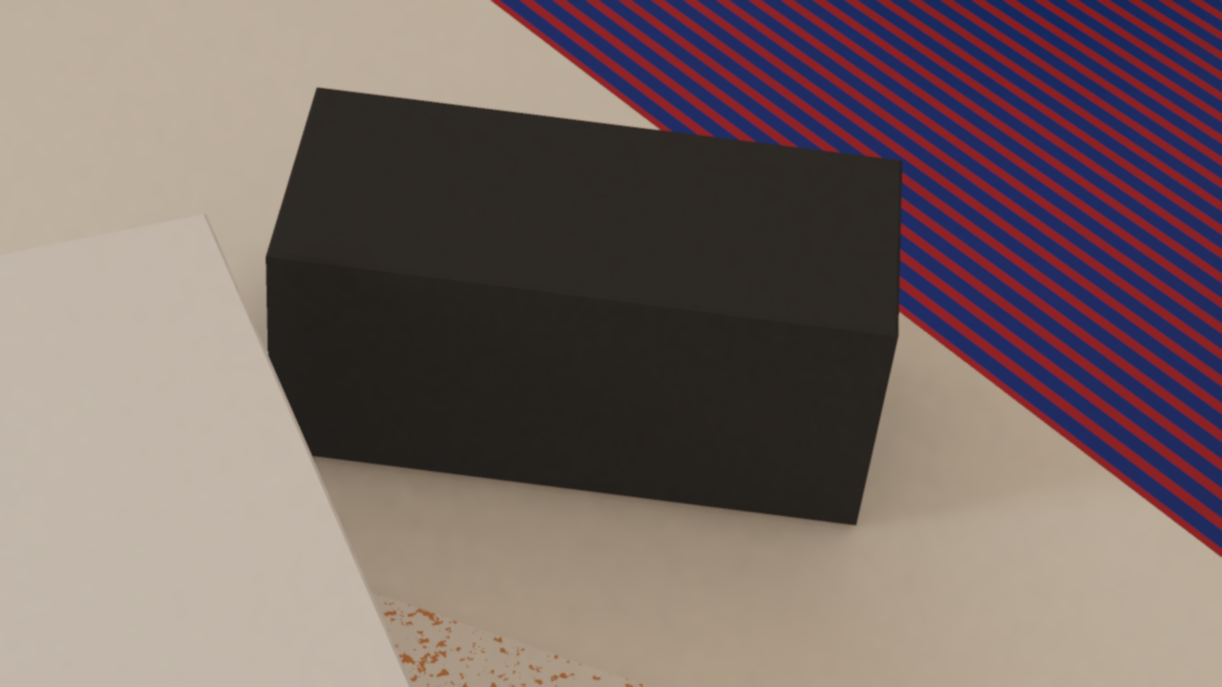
Is the box near (586, 304) located more distant from the camera compared to the point at (592, 114)?

no

closer to camera: the point at (621, 161) or the point at (1164, 484)?

The point at (621, 161), by the look of it.

At what distance from the camera does the point at (985, 394) appear? Measure in millimetres. Roughly is fine.

The point at (985, 394) sits about 598 mm away.

